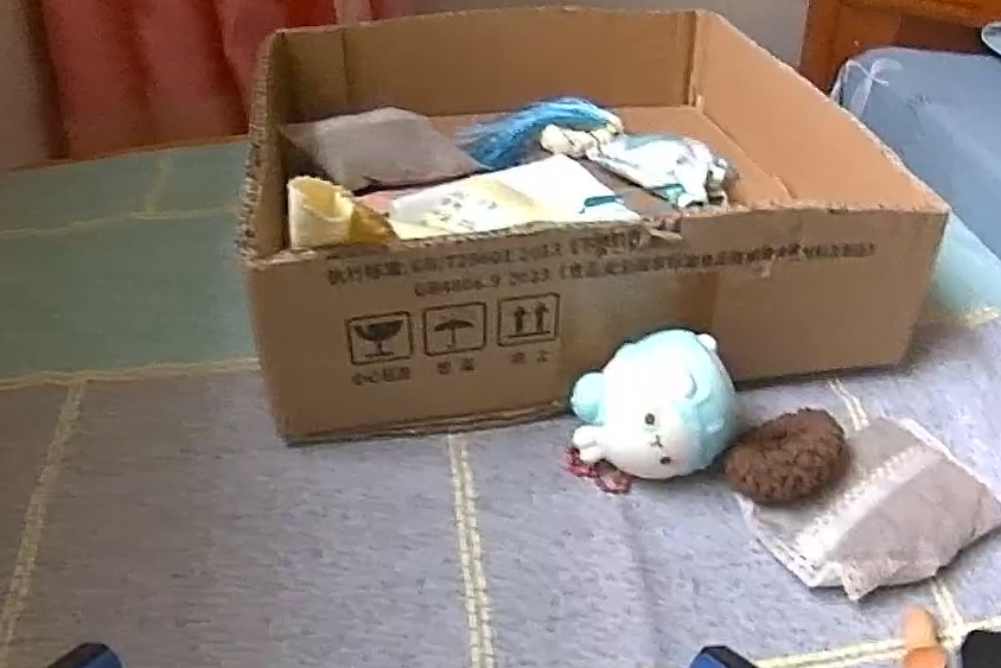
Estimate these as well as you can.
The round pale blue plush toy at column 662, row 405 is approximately 5.2 cm in width.
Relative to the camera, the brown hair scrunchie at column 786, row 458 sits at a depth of 25.3 cm.
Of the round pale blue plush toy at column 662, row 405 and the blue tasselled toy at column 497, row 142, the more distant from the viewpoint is the blue tasselled toy.
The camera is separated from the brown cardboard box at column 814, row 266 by 27.8 cm.
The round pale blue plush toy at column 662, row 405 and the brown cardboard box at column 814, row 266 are 8.2 cm apart.
